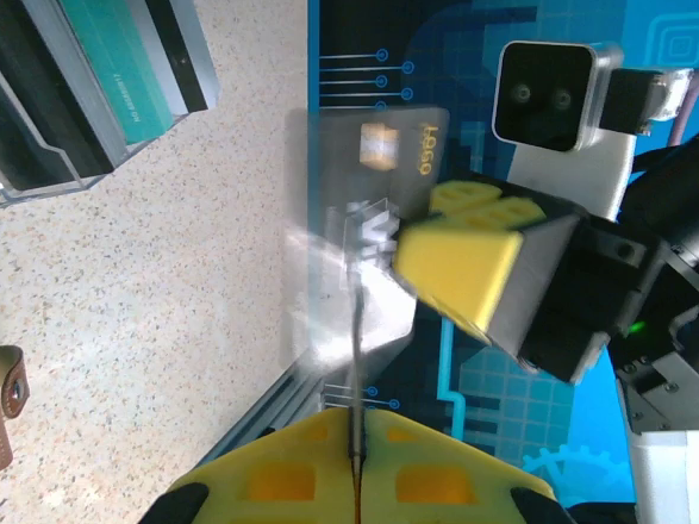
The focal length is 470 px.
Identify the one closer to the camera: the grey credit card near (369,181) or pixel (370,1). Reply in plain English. Should be the grey credit card near (369,181).
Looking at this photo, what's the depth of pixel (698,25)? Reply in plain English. 571 millimetres, roughly.
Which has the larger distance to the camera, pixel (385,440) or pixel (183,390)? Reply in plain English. Probably pixel (183,390).
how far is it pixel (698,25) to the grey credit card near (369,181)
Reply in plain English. ~666 millimetres
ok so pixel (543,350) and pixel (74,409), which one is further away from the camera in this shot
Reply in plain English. Pixel (74,409) is the farther one.
